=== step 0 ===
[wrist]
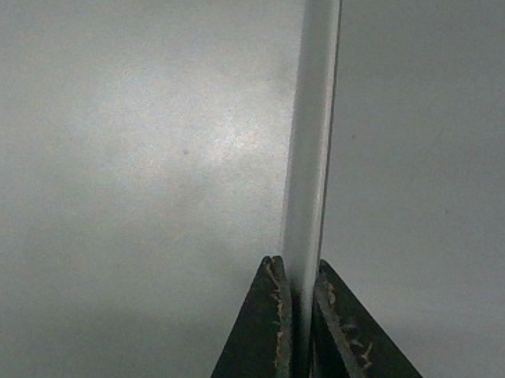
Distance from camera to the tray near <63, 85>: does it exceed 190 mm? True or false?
false
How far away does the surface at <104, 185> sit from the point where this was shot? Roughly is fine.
about 120 mm
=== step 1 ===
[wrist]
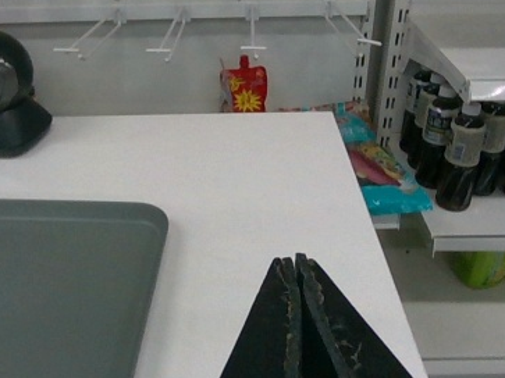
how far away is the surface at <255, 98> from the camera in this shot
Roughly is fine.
about 1112 mm
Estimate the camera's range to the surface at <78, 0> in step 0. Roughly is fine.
about 134 mm
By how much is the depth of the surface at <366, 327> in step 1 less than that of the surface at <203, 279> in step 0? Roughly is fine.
26 mm
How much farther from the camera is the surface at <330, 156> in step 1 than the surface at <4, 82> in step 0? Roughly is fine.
497 mm
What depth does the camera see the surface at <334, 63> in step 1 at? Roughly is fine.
about 1137 mm
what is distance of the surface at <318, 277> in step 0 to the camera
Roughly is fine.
about 90 mm
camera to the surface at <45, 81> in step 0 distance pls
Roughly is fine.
about 130 mm
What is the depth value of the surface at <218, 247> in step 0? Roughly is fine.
about 110 mm
